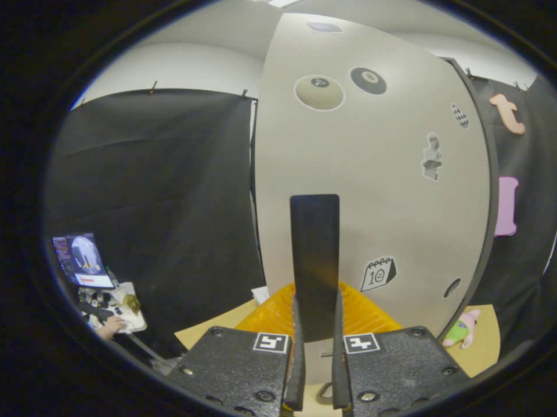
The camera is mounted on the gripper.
Find the distance between the spot at (219, 288) and the camera.
110.6 cm
Find the distance between the spot at (224, 236) and the camera.
113.4 cm
What's the depth of the spot at (327, 208) in this frame?
10.7 cm
